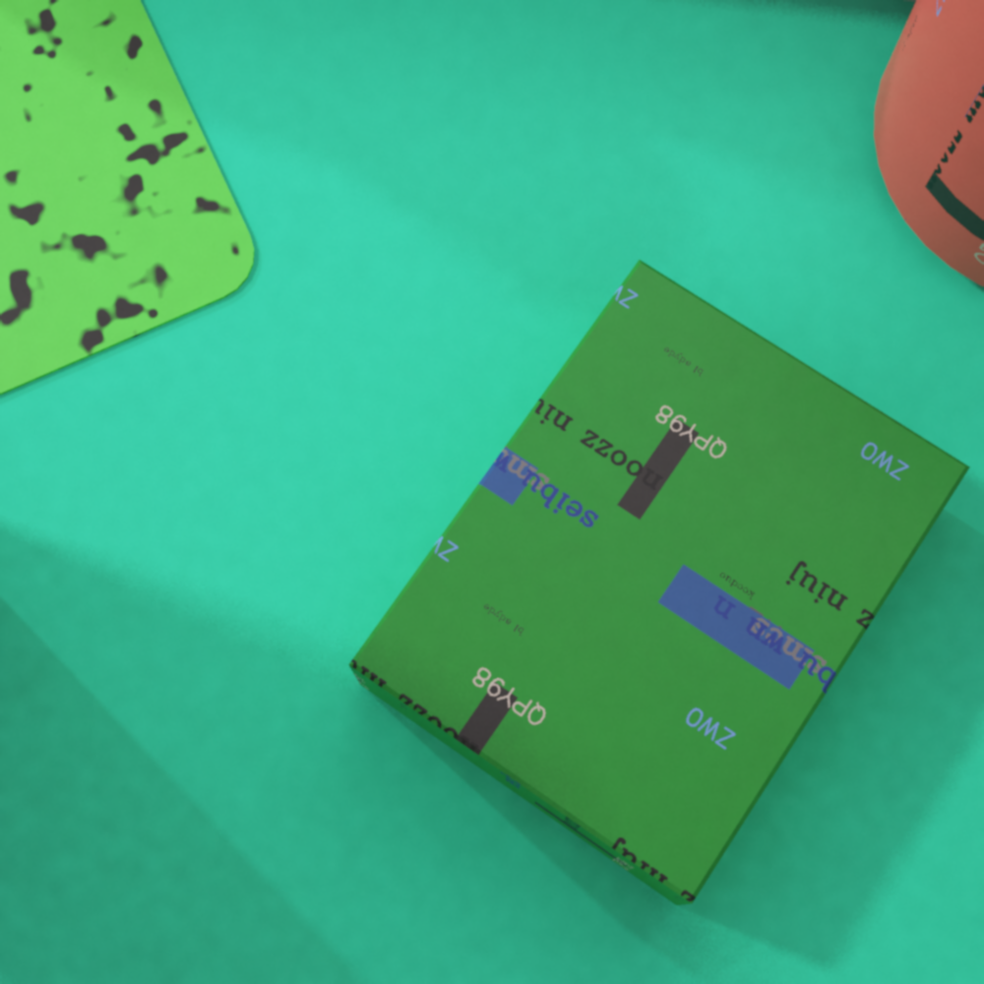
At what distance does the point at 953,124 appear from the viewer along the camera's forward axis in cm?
28.5

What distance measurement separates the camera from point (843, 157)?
332 mm

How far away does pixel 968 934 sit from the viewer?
0.956 feet

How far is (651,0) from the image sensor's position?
13.44 inches

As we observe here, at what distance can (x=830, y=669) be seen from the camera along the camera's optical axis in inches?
10.95

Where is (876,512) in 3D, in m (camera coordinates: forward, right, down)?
(0.285, 0.068, 0.004)

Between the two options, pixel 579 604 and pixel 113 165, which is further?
pixel 113 165

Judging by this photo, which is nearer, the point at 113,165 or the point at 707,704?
the point at 707,704

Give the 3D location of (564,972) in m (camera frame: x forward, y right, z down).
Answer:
(0.290, 0.013, 0.087)

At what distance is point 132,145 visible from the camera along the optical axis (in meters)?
0.332

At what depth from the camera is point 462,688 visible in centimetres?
27.7

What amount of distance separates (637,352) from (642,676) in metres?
0.059

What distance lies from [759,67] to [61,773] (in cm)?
20.1

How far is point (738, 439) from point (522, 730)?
2.57 inches

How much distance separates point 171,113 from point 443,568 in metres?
0.120

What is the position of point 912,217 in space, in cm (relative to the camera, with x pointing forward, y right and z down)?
(31.8, 8.3, -5.4)

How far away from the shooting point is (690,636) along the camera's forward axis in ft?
0.918

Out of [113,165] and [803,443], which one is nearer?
[803,443]

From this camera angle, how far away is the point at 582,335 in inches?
12.67

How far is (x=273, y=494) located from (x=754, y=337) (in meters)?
0.097

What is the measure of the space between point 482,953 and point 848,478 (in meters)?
0.108
